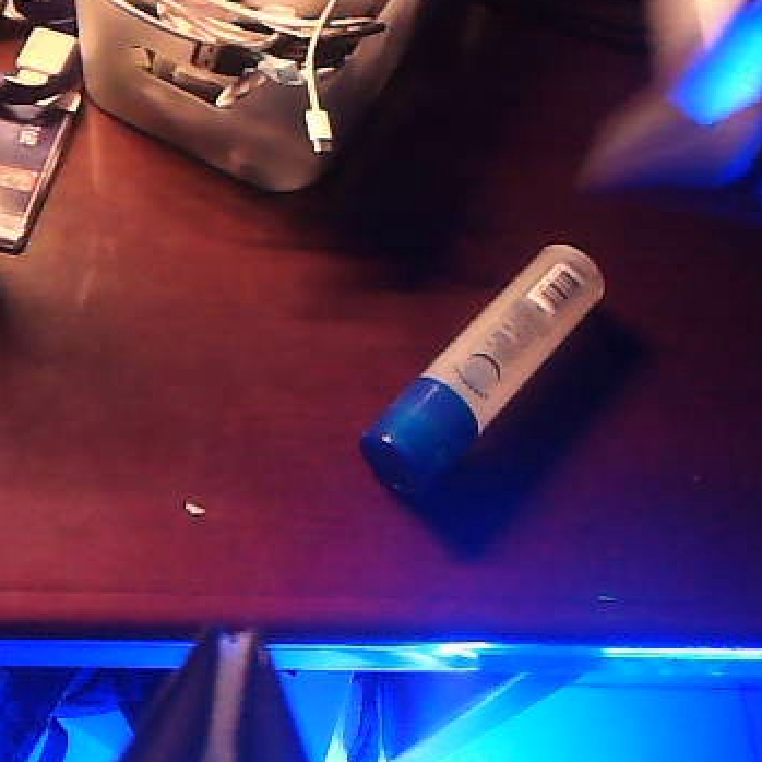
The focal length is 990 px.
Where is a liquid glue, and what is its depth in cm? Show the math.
Pixel: (444, 411)
Edges: (456, 339), (512, 394)
Size in pixels = √((512 − 456)² + (394 − 339)²) = 78 px
Actual size ≈ 3.5 cm
Depth = focal length × actual size / size in pixels = 990 × 3.5 / 78 = 44.4 cm
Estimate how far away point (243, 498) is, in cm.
44.0
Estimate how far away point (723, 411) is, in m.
0.50
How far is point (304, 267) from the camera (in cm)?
51.2
